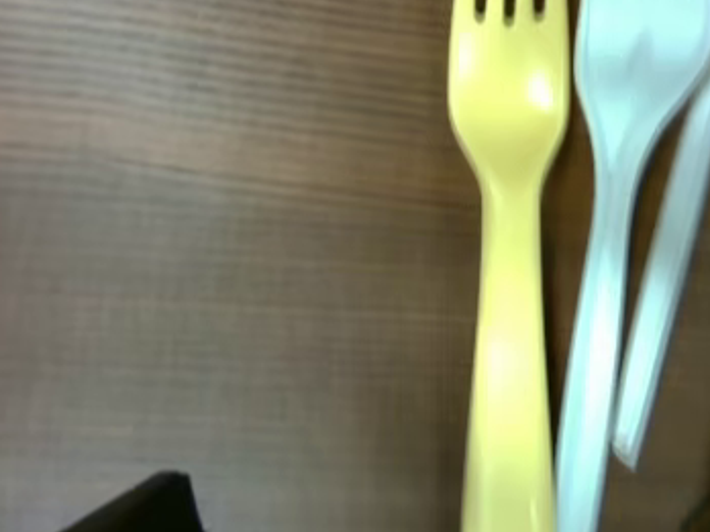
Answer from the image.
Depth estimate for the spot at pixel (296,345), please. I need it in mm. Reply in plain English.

156 millimeters.

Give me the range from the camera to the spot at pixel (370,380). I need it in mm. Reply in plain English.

155 millimeters or so.

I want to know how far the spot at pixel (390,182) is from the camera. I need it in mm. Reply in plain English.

Maybe 147 millimeters.

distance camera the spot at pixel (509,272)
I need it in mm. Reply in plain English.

Close to 143 millimeters.

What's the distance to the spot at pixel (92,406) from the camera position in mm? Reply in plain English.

164 millimeters.

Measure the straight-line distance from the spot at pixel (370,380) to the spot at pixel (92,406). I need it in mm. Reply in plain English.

Best guess: 65 millimeters.

